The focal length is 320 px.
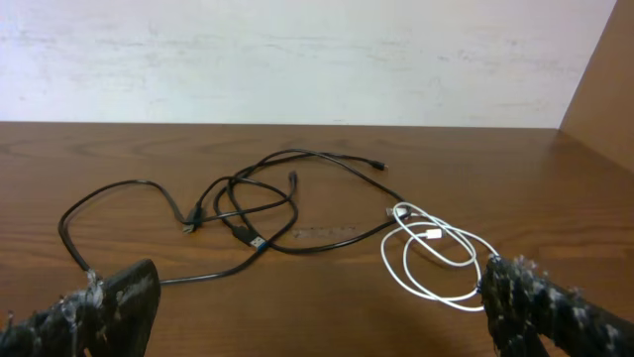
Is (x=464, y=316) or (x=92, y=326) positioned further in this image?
(x=464, y=316)

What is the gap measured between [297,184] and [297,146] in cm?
11.3

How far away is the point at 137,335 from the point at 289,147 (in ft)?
1.486

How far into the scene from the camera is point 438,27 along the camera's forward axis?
0.534 meters

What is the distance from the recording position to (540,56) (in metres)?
0.566

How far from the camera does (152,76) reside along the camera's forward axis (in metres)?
0.560

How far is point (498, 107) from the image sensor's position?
61.2cm

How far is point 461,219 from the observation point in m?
0.383

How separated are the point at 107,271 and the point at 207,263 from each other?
9.3cm

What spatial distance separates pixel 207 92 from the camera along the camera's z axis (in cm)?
57.8

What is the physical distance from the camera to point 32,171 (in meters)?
0.450

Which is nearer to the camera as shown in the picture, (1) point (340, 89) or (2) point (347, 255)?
(2) point (347, 255)

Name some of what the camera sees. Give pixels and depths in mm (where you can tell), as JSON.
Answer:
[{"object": "white cable", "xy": [459, 264]}, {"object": "wooden side panel", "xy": [604, 89], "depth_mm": 547}, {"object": "white wall", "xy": [296, 59], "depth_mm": 553}, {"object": "black cables", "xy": [238, 214]}]

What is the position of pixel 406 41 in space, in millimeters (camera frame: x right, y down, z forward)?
(157, -231, 544)

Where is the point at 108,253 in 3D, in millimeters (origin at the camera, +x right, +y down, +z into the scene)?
(-208, 77, 323)

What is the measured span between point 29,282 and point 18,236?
0.080 meters

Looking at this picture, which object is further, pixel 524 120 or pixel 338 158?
pixel 524 120

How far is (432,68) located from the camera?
569 mm
